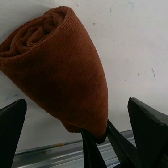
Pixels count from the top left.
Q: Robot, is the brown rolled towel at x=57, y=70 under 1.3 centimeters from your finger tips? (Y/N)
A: N
